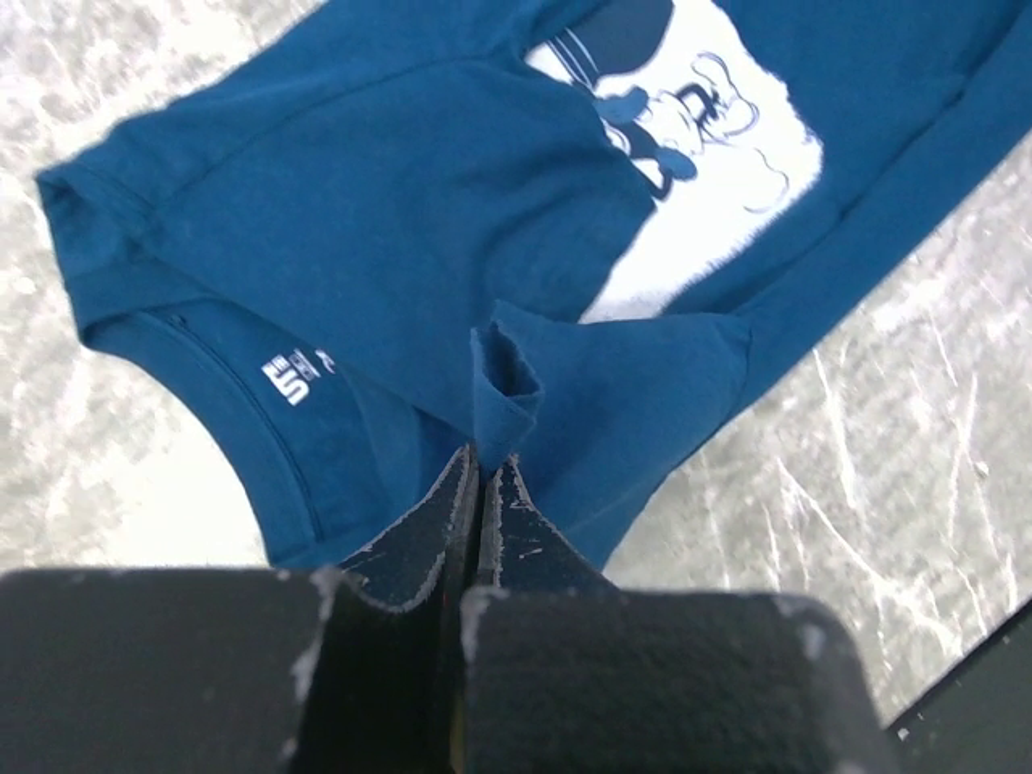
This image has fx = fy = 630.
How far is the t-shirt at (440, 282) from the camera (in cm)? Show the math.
Real size ≈ 39.9 cm
Edges: (65, 282), (874, 282)
Size in the image = 874 - 65 = 809 px
Depth = focal length × real size / size in the image = 630 × 39.9 / 809 = 31.1 cm
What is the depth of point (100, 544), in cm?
28.6
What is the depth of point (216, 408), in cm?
29.3
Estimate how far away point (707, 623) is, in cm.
3.2
